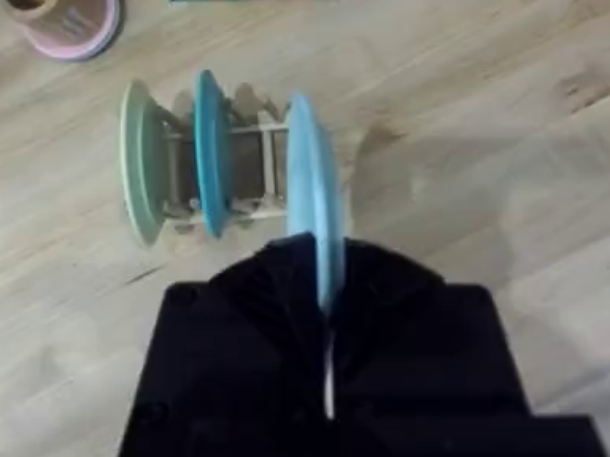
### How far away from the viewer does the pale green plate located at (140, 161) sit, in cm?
Roughly 36.1 cm.

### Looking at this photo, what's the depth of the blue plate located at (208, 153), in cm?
About 34.7 cm from the camera.

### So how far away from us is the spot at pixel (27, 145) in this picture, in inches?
The depth is 19.3 in.

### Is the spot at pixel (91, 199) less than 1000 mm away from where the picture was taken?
yep

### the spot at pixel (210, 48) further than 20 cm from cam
yep

